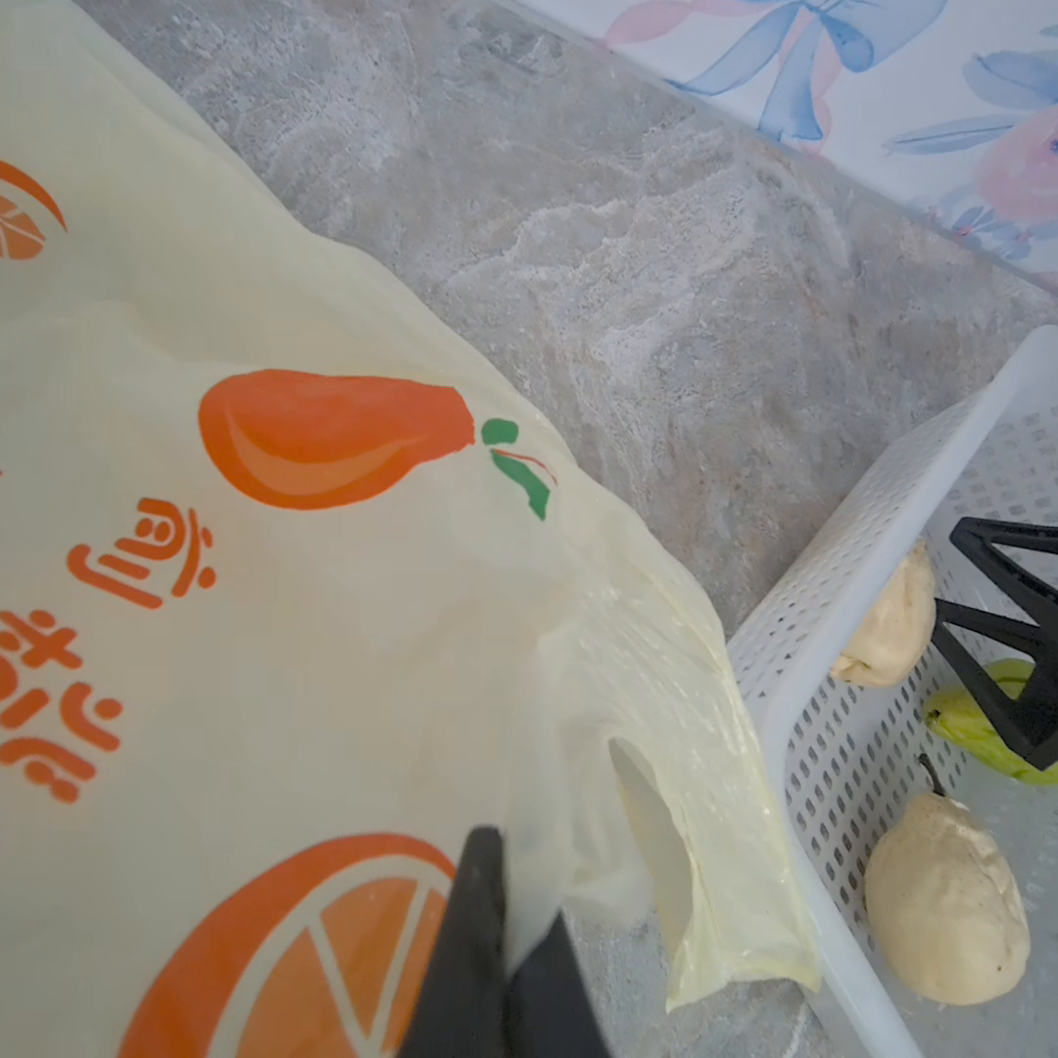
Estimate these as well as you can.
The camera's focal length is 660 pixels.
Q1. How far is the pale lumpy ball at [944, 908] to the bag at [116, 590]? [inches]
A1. About 15.1 in.

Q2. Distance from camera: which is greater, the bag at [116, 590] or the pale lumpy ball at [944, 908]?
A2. The pale lumpy ball.

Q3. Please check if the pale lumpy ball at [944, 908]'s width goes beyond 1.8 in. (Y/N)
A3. Y.

